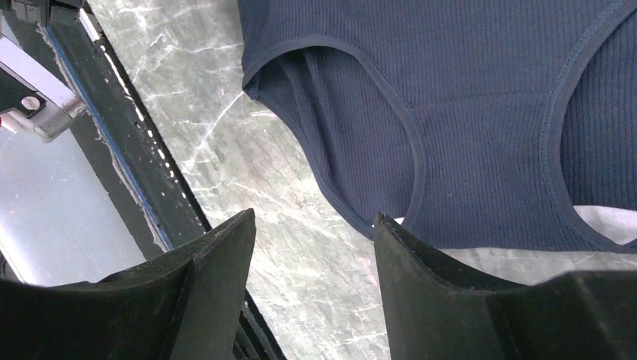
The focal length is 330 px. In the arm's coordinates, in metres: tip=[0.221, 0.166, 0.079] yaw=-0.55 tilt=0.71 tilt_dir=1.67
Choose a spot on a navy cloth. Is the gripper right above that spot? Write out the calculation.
Navy cloth: pixel (454, 103)
Spot straight below the gripper: (365, 177)
Gap right in the image ≈ 0.049 m
Gap up in the image ≈ 0.049 m
Image right, in the arm's axes = (cos(yaw), sin(yaw)) = (cos(-0.55), sin(-0.55)) = (0.853, -0.523)
Image up, in the arm's axes = (-sin(yaw), cos(yaw)) = (0.523, 0.853)
Move = gap right × image right + gap up × image up = 0.049 × (0.853, -0.523) + 0.049 × (0.523, 0.853) = (0.067, 0.016) m
New position = tip + move = (0.221, 0.166) + (0.067, 0.016) = (0.288, 0.182) m
Length of the move = √(0.067² + 0.016²) = 0.069 m
Lined up (within 0.02 m)? 0.069 ≥ 0.02, so no
